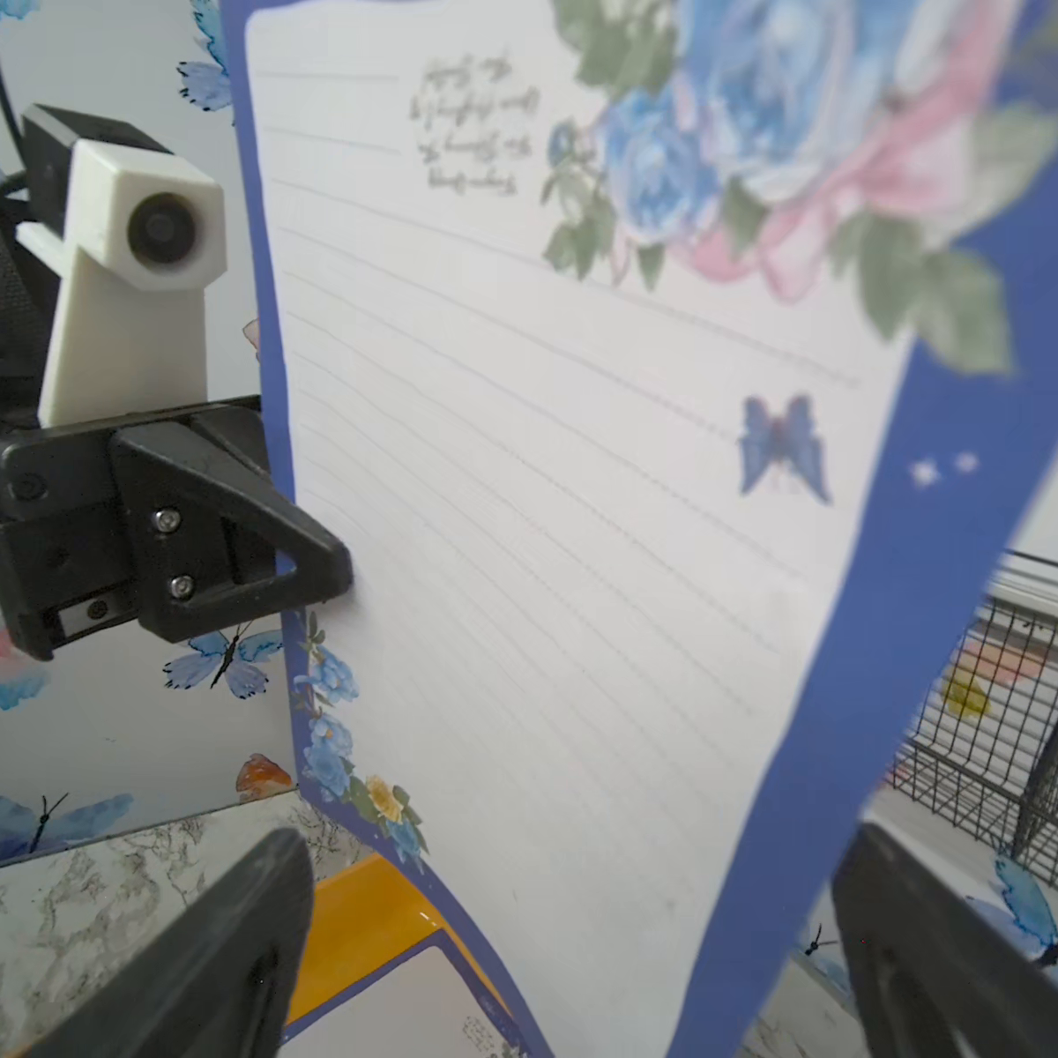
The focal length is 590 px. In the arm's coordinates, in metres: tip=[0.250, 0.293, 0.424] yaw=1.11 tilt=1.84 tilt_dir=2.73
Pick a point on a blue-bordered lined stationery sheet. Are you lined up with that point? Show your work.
Blue-bordered lined stationery sheet: at (697, 277)
Spot straight below the gripper: (561, 863)
Error right in the picture ≈ 0.002 m
Error up in the picture ≈ -0.002 m
Picture right, in the arm's axes = (cos(yaw), sin(yaw)) = (cos(1.11), sin(1.11)) = (0.445, 0.896)
Picture up, in the arm's axes = (-sin(yaw), cos(yaw)) = (-0.896, 0.445)
Move = error right × picture right + error up × picture up = 0.002 × (0.445, 0.896) + (-0.002) × (-0.896, 0.445) = (0.003, 0.001) m
New position = tip + move = (0.250, 0.293) + (0.003, 0.001) = (0.253, 0.294) m
Distance to move = √(0.003² + 0.001²) = 0.003 m
Lined up (within 0.02 m)? 0.003 < 0.02, so yes
